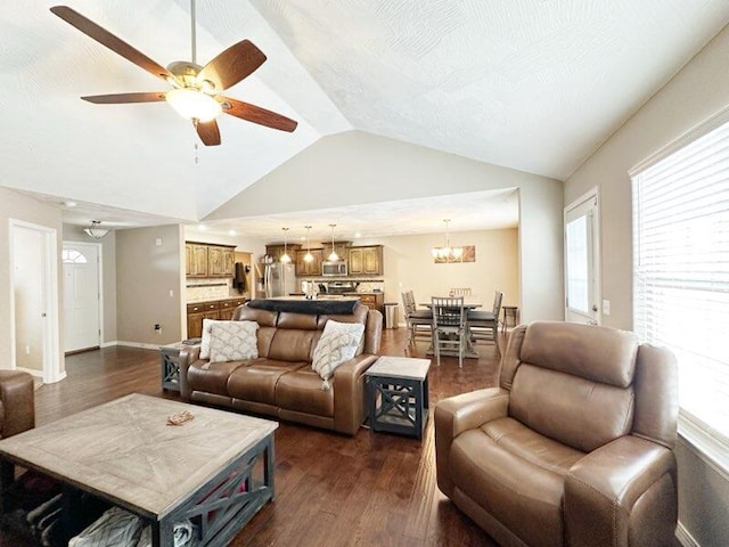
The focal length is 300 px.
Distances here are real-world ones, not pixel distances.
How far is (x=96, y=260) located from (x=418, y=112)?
683cm

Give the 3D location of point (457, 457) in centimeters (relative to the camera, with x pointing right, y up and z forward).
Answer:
(51, -101, 163)

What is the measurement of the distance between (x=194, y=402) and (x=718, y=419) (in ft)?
13.2

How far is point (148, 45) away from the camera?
243cm

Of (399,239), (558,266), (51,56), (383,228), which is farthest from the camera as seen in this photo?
(399,239)

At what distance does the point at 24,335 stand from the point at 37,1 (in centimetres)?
458

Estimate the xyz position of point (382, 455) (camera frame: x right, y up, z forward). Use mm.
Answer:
(138, -1419, 2324)

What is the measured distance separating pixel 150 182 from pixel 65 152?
3.43 ft

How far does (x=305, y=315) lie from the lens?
3361 millimetres

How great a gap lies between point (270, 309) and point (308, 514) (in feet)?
7.26

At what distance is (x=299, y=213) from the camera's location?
4910 millimetres

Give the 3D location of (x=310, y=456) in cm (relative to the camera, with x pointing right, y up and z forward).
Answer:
(-42, -143, 232)

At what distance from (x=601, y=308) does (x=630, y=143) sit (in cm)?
133

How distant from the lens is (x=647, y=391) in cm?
145

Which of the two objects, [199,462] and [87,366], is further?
[87,366]

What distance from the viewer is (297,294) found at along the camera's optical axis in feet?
29.7

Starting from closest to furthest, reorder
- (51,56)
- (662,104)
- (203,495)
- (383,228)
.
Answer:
(203,495) → (662,104) → (51,56) → (383,228)

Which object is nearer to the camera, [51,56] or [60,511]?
[60,511]

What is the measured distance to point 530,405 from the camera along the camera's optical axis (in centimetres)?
183

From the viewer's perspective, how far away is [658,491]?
122 cm

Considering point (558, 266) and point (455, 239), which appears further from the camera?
point (455, 239)

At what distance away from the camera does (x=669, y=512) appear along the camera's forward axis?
4.20 ft

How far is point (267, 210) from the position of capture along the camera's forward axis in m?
4.99
